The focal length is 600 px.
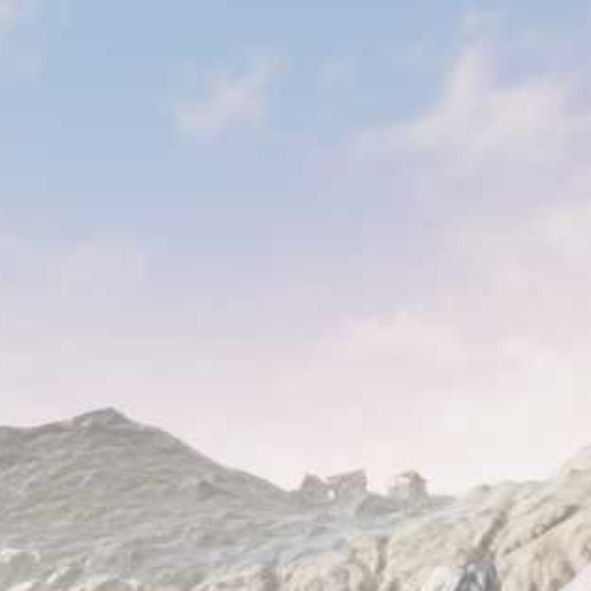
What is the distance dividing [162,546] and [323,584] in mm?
28905

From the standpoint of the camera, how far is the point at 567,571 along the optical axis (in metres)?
36.1

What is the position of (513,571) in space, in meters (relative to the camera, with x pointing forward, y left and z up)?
(38.76, -13.88, -18.17)

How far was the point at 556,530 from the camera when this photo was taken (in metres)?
42.5

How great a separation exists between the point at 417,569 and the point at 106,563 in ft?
117

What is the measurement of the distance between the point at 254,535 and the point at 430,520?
25.1 meters

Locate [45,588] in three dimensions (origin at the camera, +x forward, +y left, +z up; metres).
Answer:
(57.37, 26.49, -31.15)

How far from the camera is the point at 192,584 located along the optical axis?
2169 inches

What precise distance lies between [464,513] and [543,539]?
59.3 feet

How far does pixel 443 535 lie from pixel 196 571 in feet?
82.1

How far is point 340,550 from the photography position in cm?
5824

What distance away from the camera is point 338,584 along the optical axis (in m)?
46.3

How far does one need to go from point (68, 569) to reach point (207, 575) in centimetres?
1667

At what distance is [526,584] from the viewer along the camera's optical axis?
36.3 meters

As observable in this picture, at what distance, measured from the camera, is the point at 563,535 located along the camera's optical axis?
40.7 m

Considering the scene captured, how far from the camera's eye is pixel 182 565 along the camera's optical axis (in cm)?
6064

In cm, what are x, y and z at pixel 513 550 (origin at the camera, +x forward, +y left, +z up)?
(4350, -1550, -1882)

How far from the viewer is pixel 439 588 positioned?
29.7 metres
